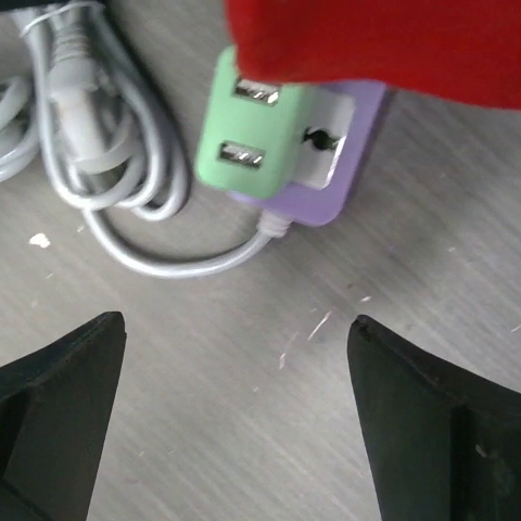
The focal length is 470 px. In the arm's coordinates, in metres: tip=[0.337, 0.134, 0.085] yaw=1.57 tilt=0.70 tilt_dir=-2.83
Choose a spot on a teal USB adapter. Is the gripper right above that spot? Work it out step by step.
Teal USB adapter: at (249, 151)
Spot straight below the gripper: (273, 272)
Offset right in the image ≈ 0.004 m
Offset up in the image ≈ 0.053 m
Image right, in the arm's axes = (cos(yaw), sin(yaw)) = (cos(1.57), sin(1.57)) = (0.001, 1.000)
Image up, in the arm's axes = (-sin(yaw), cos(yaw)) = (-1.000, 0.001)
Move = offset right * image right + offset up * image up = 0.004 * (0.001, 1.000) + 0.053 * (-1.000, 0.001) = (-0.053, 0.004) m
Goal = tip + move = (0.337, 0.134) + (-0.053, 0.004) = (0.284, 0.138) m
Length of the move = sqrt((-0.053)^2 + 0.004^2) = 0.053 m
Lined up (within 0.02 m)? 0.053 >= 0.02, so no
